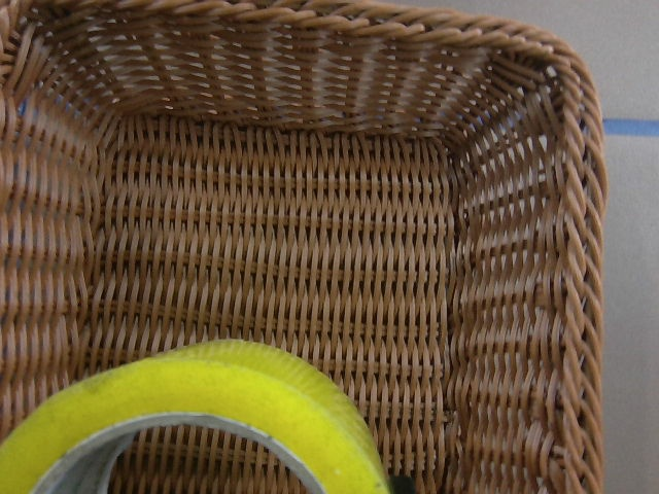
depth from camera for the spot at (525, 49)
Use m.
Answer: I'd say 0.195 meters.
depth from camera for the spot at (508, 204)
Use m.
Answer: I'd say 0.221 meters.
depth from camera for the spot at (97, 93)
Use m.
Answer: I'd say 0.216 meters.
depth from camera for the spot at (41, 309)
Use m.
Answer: I'd say 0.196 meters.
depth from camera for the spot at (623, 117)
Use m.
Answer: I'd say 0.273 meters.
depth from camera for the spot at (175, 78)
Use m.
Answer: I'd say 0.218 meters.
